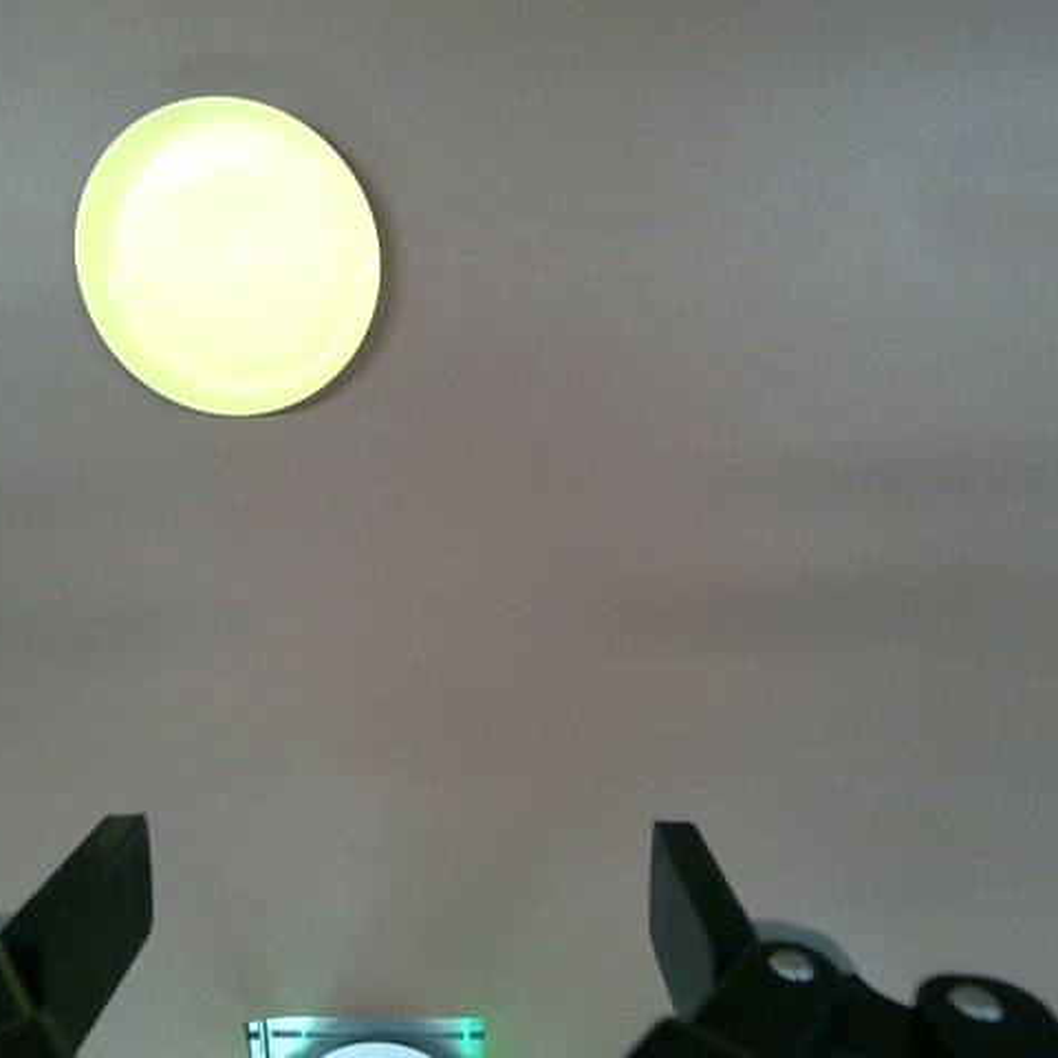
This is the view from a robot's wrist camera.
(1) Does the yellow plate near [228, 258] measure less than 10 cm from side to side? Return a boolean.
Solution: False
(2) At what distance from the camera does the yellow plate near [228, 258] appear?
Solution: Around 20.8 in.
